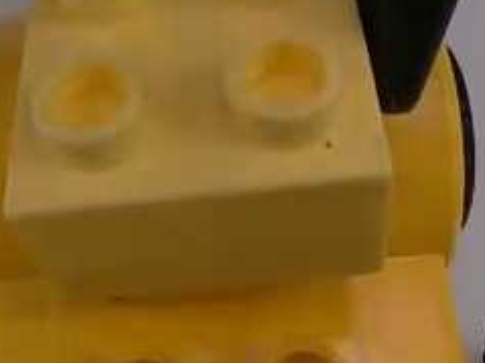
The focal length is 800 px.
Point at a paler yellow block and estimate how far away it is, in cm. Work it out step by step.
Pixel: (197, 86)
Endpoints: (15, 131), (373, 80)
Apparent size = sqrt((373 - 15)**2 + (131 - 80)**2) = 362 px
Real size ~ 3.1 cm
Depth = focal length * real size / apparent size = 800 * 3.1 / 362 = 6.9 cm
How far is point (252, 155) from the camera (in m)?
0.066
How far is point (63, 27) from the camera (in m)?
0.076
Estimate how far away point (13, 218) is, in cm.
6.6
